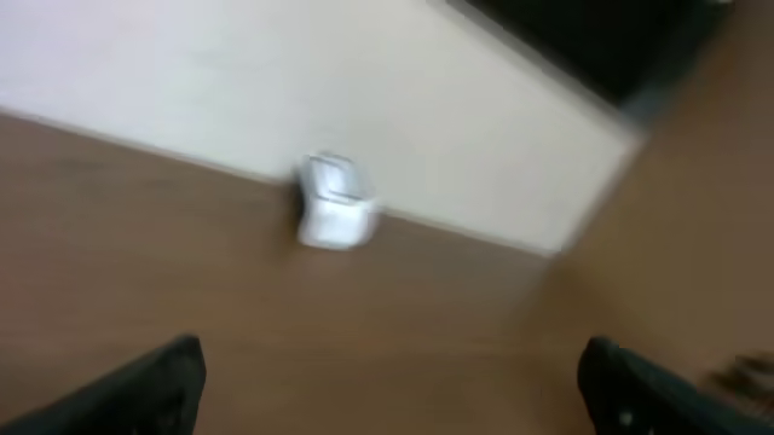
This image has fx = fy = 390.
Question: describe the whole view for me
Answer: It's a blurry shot of a brown surface with a large white area behind it and a dark shape at the top right. One small whitish, silvery object sits near the middle where the brown and white meet. Two black gripper fingers poke in at the bottom corners.

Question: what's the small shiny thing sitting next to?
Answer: It's on the brown surface, right by the edge of the large white area.

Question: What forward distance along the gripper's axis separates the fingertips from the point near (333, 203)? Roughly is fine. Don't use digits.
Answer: Three hundred eighty-four millimetres

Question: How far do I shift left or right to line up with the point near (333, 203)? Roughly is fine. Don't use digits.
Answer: Seventy-two millimetres to the left

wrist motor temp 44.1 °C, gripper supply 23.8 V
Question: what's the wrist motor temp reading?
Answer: The wrist motor temp is 44.1 °C.

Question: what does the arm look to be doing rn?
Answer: Possibly reaching for a small object, not clear from one frame

